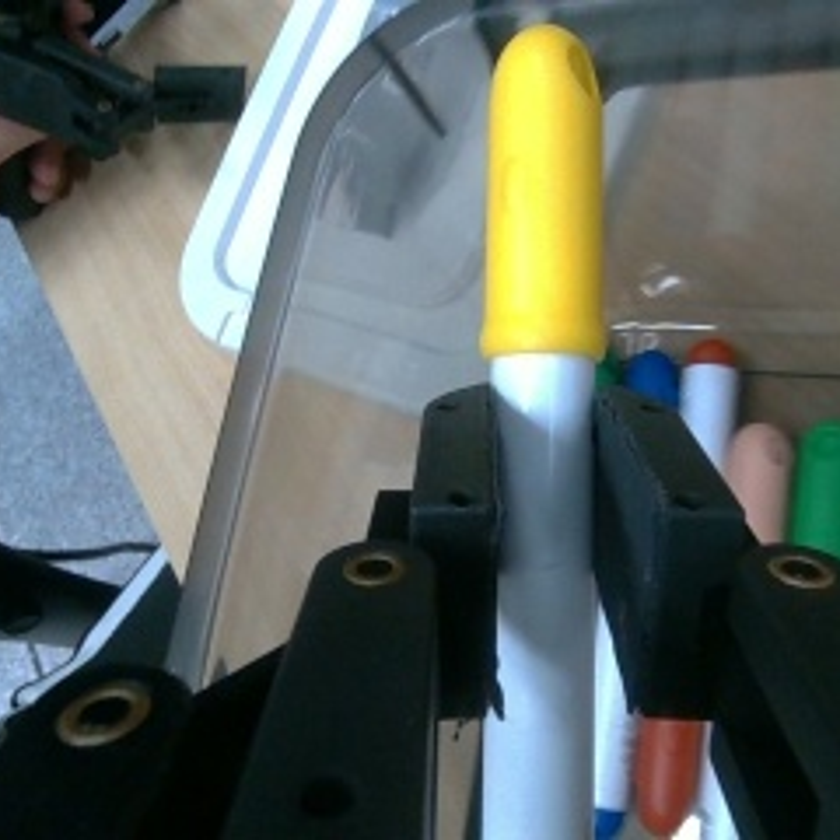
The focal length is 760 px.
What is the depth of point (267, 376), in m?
0.141
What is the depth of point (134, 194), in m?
0.362
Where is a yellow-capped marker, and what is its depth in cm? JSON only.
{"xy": [544, 225], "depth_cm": 10.4}
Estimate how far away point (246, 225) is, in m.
0.322
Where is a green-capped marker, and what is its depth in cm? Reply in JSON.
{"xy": [827, 509], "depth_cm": 19.7}
